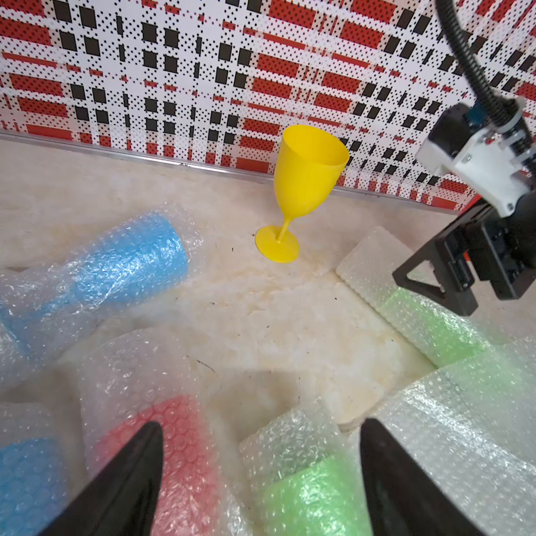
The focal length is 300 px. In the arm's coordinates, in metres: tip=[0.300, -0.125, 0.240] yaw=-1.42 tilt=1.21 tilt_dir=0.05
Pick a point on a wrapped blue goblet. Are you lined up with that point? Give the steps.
Wrapped blue goblet: pixel (105, 273)
Going straight down, the gripper lands at: (202, 497)
Error right in the picture ≈ -0.115 m
Error up in the picture ≈ 0.167 m
Picture right, in the arm's axes = (cos(yaw), sin(yaw)) = (cos(-1.42), sin(-1.42)) = (0.150, -0.989)
Picture up, in the arm's axes = (-sin(yaw), cos(yaw)) = (0.989, 0.150)
Move = error right · picture right + error up · picture up = -0.115 · (0.150, -0.989) + 0.167 · (0.989, 0.150) = (0.148, 0.139) m
New position = tip + move = (0.300, -0.125) + (0.148, 0.139) = (0.448, 0.014) m
Distance to move = √(0.148² + 0.139²) = 0.203 m
Lined up (within 0.02 m)? 0.203 ≥ 0.02, so no
